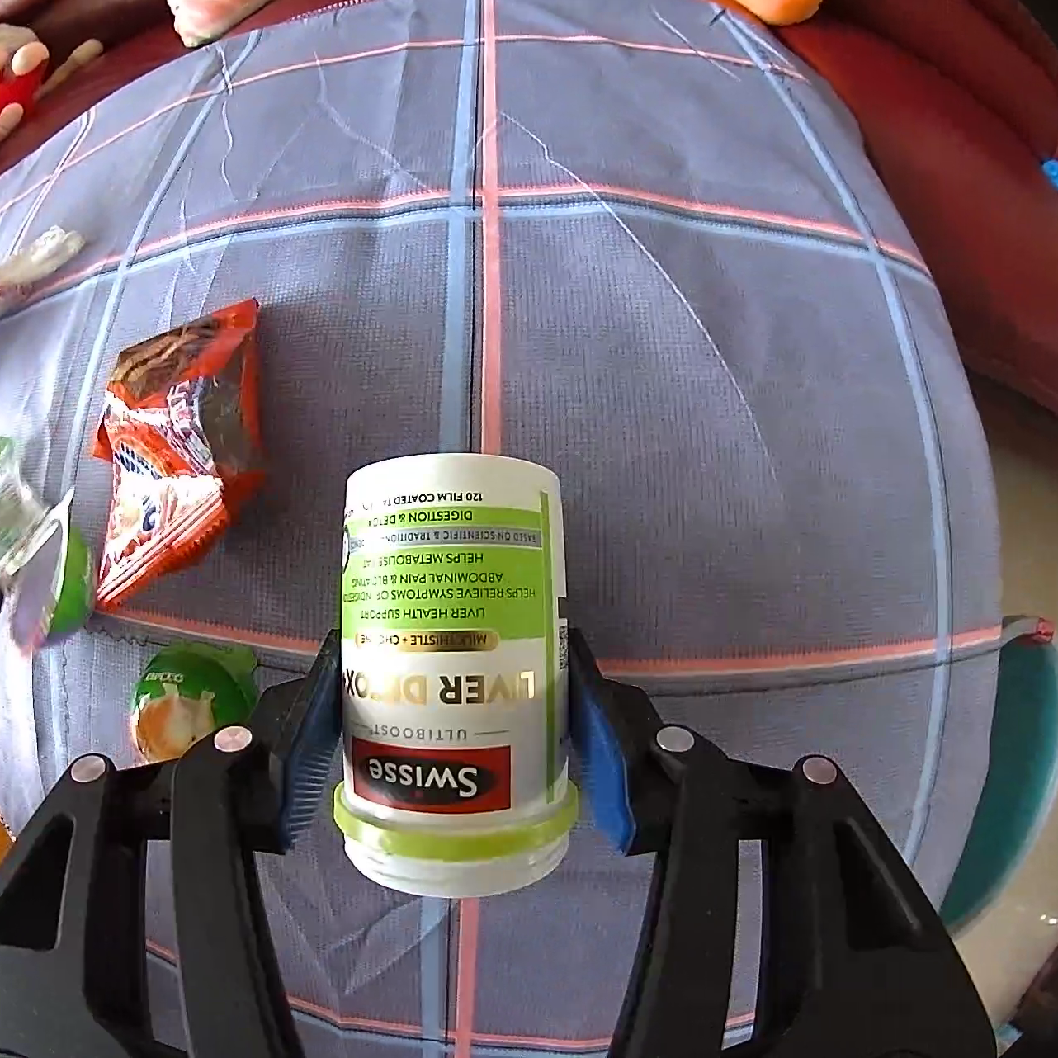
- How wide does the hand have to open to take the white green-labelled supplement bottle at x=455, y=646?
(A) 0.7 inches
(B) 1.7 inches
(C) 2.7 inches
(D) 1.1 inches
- B
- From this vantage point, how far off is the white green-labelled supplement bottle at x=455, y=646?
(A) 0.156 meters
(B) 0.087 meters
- B
